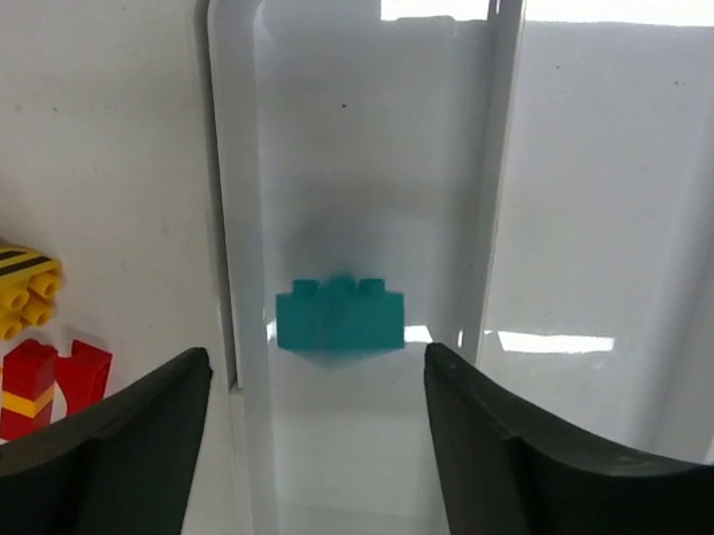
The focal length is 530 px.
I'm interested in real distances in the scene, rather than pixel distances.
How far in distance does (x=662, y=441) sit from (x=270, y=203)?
184 mm

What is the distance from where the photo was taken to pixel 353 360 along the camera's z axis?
0.215m

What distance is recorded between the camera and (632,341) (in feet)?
0.663

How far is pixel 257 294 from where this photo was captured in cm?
20.7

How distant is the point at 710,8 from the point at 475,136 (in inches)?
2.90

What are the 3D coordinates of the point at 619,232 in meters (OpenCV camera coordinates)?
(0.091, -0.012, 0.188)

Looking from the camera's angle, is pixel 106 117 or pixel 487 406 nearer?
pixel 487 406

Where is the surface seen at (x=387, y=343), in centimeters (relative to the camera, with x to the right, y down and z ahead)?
(1.0, 2.6, 18.2)

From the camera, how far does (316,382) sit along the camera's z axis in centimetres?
22.0

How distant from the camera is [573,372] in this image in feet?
0.686

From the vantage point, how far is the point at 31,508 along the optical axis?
0.060 m

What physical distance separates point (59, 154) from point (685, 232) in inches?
9.04

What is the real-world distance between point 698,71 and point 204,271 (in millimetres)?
183

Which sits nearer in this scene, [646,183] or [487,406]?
[487,406]

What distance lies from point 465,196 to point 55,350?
0.634 ft

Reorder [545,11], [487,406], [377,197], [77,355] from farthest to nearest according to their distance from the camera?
[77,355] → [377,197] → [545,11] → [487,406]

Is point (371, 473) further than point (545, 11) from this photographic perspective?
Yes

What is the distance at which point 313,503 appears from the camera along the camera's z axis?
246mm

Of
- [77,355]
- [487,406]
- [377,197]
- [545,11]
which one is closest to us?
[487,406]

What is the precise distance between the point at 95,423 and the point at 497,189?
0.472 ft

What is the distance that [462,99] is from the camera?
0.575 ft

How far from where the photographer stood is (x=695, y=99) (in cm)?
17.0

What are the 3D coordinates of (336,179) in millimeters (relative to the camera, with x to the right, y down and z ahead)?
(-7, -31, 188)
